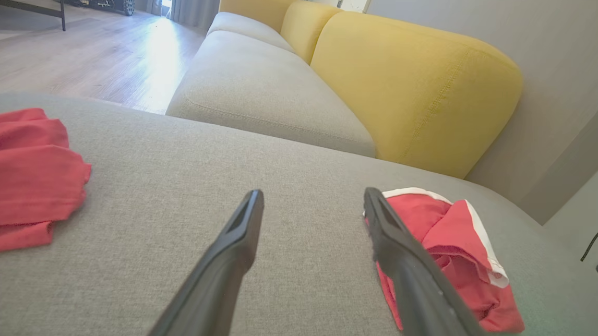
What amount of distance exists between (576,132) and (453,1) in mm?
757

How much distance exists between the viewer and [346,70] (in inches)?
43.24

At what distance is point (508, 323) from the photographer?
0.22m

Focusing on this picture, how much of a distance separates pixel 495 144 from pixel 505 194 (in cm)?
15.8

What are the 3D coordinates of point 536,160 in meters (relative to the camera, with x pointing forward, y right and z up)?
(0.650, 0.652, 0.020)

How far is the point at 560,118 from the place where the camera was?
1.998ft

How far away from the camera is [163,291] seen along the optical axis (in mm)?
182

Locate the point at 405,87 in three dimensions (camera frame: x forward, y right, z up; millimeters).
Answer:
(731, 309, 234)

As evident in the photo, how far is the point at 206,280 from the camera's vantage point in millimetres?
65

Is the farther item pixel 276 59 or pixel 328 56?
pixel 328 56

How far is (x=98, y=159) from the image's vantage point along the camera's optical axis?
10.66 inches

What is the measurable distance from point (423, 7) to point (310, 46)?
694 mm

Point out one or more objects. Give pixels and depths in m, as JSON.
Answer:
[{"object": "plain grey panel", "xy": [552, 53], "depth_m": 0.649}]

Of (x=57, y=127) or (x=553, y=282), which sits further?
(x=553, y=282)

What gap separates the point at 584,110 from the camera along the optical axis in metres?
0.56

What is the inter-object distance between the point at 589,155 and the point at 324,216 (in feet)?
2.77

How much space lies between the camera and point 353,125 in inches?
29.83
